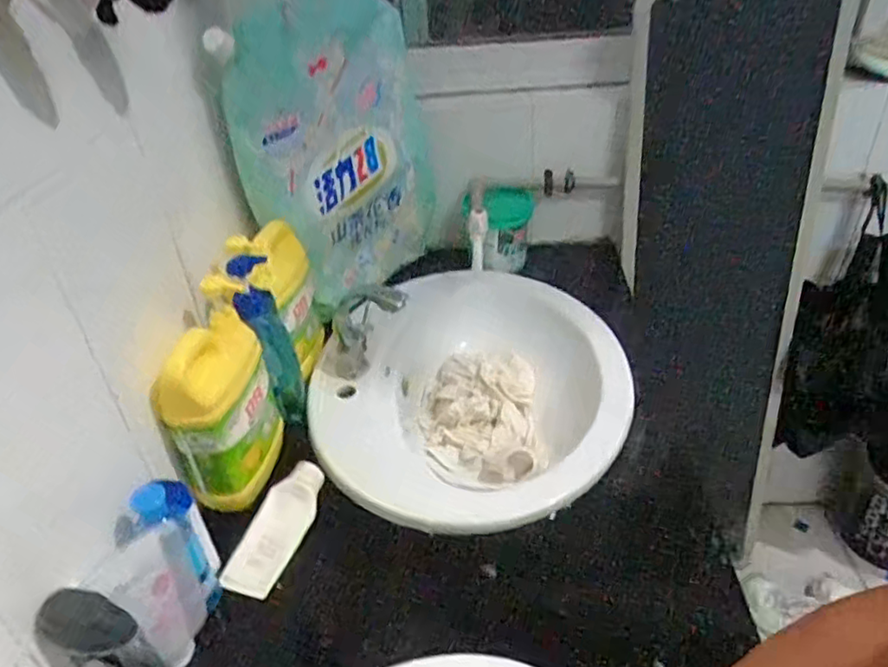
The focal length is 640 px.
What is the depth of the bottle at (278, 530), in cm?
73.3
